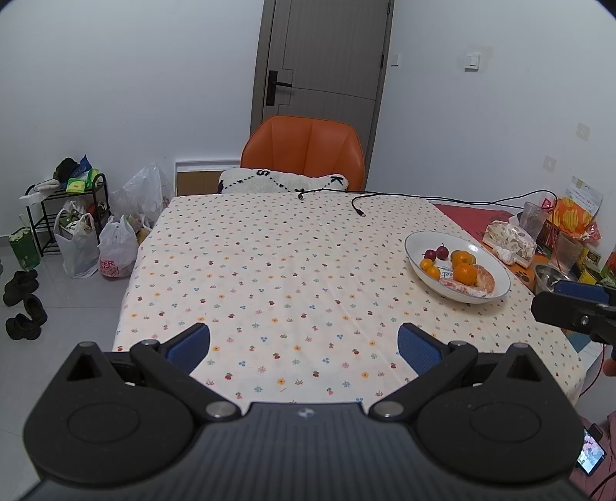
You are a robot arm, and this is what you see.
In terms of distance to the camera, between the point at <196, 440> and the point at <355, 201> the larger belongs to the point at <355, 201>.
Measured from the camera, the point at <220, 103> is 1.551 meters away.
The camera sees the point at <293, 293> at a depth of 0.389 meters.
